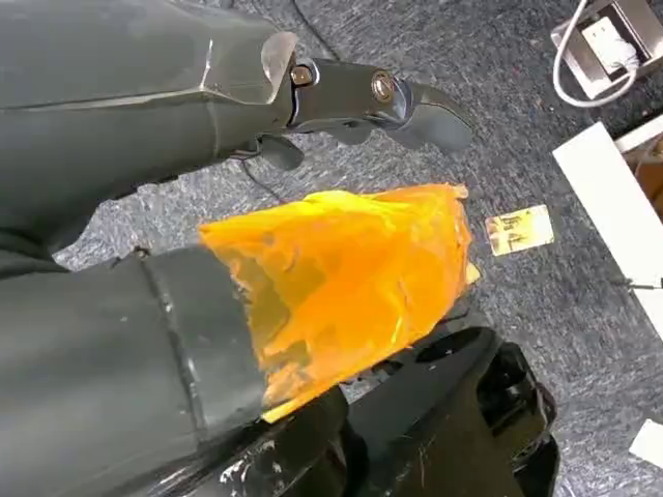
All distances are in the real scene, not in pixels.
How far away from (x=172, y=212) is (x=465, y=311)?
467 mm

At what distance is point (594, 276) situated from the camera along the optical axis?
1.882ft

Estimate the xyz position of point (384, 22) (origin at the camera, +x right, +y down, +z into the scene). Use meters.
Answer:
(0.076, -0.320, 0.623)

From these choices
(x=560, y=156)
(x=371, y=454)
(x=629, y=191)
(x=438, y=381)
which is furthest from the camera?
(x=560, y=156)

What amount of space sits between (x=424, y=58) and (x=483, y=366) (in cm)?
51.1

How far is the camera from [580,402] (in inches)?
23.09

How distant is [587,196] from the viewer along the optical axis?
54.1cm

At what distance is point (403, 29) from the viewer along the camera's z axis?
0.617 meters

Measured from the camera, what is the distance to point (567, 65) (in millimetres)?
562

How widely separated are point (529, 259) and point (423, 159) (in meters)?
0.201

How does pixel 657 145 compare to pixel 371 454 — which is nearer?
pixel 371 454

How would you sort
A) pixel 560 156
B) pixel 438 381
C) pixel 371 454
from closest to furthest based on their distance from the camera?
pixel 371 454
pixel 438 381
pixel 560 156

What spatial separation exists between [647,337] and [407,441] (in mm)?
562

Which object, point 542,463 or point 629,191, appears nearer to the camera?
point 542,463

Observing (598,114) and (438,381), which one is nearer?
(438,381)

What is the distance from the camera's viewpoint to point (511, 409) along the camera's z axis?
225 mm

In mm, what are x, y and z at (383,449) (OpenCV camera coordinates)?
(20, 75, 164)

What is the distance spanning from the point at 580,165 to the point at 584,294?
0.590 ft

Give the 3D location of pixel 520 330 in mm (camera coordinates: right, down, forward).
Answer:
(263, 115, 599)

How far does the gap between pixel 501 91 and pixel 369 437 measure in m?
0.548

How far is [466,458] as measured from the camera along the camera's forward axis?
0.595 ft

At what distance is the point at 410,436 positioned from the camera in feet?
0.552

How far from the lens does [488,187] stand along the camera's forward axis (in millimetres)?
598
